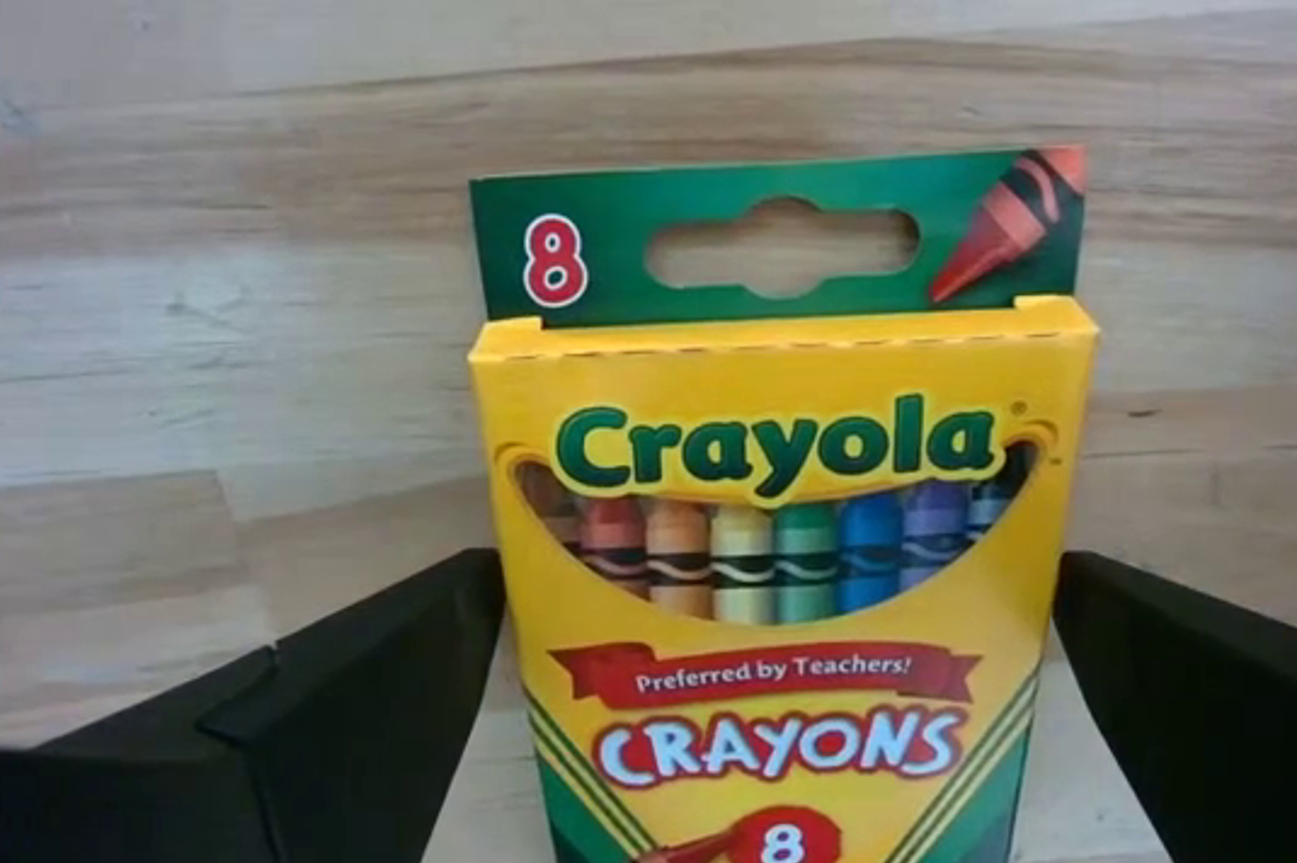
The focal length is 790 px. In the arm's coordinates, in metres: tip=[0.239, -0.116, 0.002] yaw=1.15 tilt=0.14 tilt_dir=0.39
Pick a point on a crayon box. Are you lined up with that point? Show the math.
Crayon box: pixel (789, 546)
Spot straight below the gripper: (779, 579)
Gap right in the picture ≈ -0.001 m
Gap up in the picture ≈ 0.013 m
Picture right, in the arm's axes = (cos(yaw), sin(yaw)) = (cos(1.15), sin(1.15)) = (0.408, 0.913)
Picture up, in the arm's axes = (-sin(yaw), cos(yaw)) = (-0.913, 0.408)
Move = gap right × picture right + gap up × picture up = -0.001 × (0.408, 0.913) + 0.013 × (-0.913, 0.408) = (-0.012, 0.004) m
Goal = tip + move = (0.239, -0.116) + (-0.012, 0.004) = (0.227, -0.112) m
Length of the move = √((-0.012)² + 0.004²) = 0.013 m
Lined up (within 0.02 m)? 0.013 < 0.02, so yes
